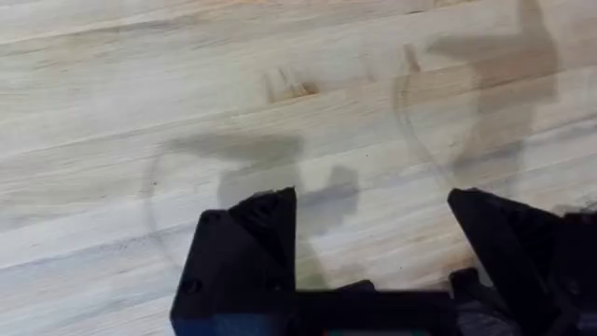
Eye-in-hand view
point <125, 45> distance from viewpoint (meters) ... 0.45
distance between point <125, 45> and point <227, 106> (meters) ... 0.15
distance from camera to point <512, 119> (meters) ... 0.55
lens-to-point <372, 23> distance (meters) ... 0.51
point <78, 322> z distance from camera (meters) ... 0.45
